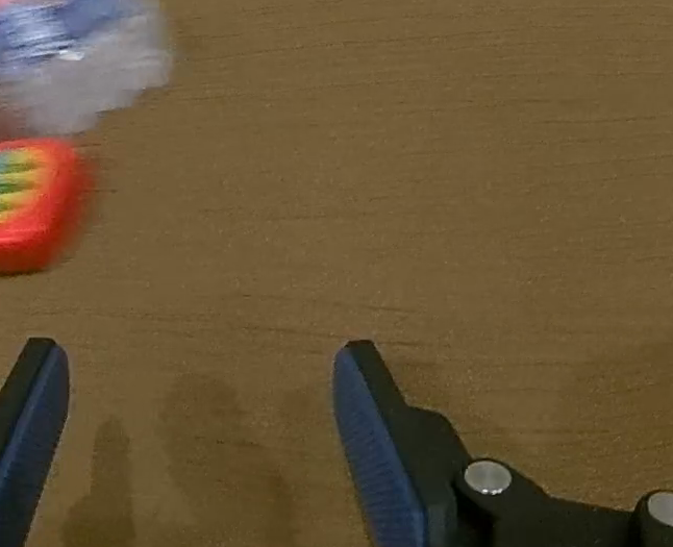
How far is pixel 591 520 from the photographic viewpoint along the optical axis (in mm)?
83

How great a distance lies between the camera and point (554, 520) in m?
0.078

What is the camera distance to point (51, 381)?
10.0 cm

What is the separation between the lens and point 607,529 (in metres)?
0.081

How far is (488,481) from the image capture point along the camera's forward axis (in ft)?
0.279
